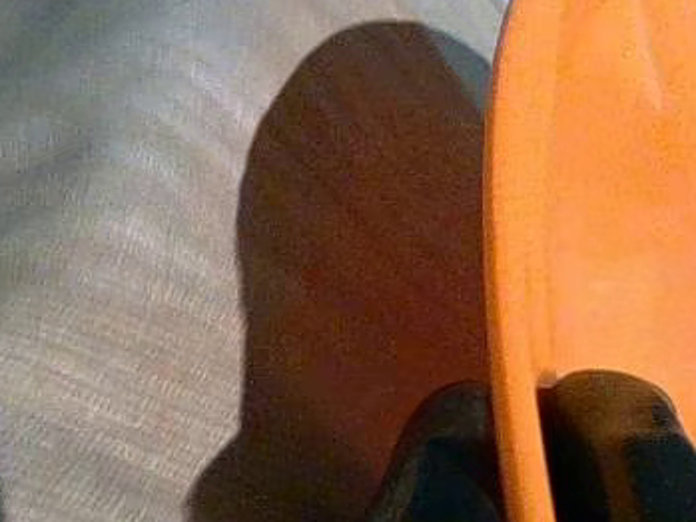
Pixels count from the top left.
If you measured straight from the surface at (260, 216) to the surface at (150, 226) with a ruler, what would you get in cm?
2.2 cm
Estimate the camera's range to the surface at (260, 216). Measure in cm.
12.9 cm
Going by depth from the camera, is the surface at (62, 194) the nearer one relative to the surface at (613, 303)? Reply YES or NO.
YES
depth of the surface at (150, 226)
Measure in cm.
11.1 cm
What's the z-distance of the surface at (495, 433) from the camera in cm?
7.2 cm
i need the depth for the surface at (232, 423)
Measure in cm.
10.1 cm
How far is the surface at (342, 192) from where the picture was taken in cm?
15.2 cm
